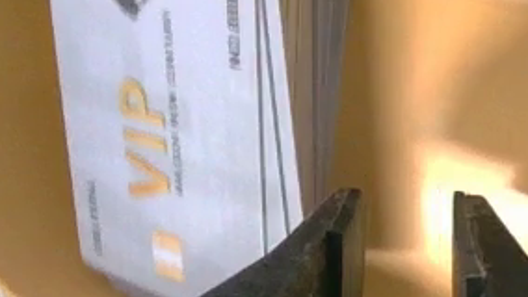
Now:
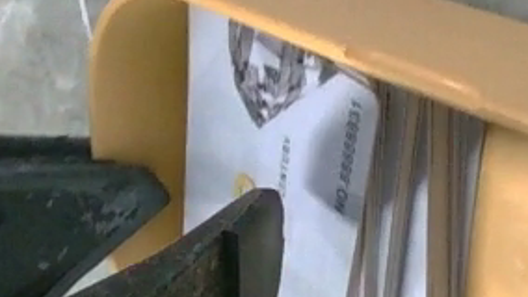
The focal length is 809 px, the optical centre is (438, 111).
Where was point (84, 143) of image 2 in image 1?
moved
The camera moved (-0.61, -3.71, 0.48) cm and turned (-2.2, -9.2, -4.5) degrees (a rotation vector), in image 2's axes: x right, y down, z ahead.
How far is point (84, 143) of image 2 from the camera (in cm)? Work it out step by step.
In image 1: it moved, so can't triangulate
Estimated depth ≈ 18.9 cm
